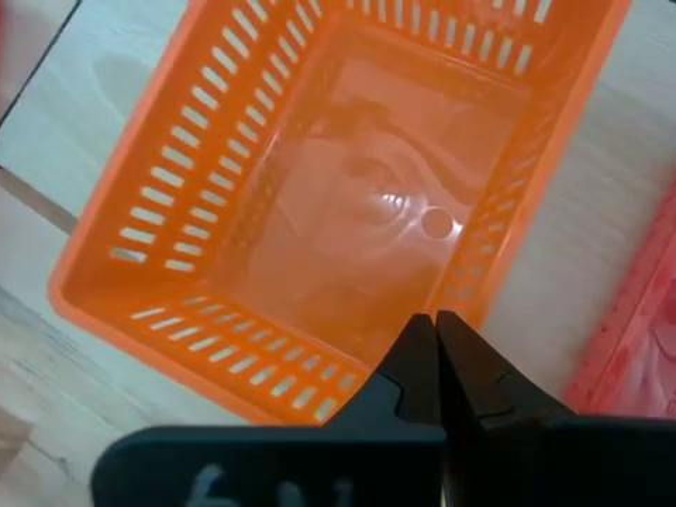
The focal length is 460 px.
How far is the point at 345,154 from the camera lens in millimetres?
192

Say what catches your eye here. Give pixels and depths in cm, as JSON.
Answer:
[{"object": "orange basket", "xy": [306, 197], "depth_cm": 19.4}]

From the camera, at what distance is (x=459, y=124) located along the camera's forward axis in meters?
0.183

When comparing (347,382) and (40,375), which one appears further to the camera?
(40,375)

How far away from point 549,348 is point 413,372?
0.419 ft

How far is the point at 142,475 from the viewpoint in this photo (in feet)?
0.119

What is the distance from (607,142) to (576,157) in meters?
0.013

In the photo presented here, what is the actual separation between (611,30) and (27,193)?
28.8 cm

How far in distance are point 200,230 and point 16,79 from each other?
0.595 ft

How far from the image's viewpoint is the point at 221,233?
0.634 ft

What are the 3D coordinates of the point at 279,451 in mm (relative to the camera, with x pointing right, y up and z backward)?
(-4, -15, -35)

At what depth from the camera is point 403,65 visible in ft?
0.618

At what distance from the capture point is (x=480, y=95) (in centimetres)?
18.1

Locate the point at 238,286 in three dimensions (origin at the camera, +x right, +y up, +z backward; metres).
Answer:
(-0.040, -0.014, -0.194)

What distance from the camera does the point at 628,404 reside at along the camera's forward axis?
0.167 m

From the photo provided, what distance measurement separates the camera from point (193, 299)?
0.589ft

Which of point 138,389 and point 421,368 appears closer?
point 421,368
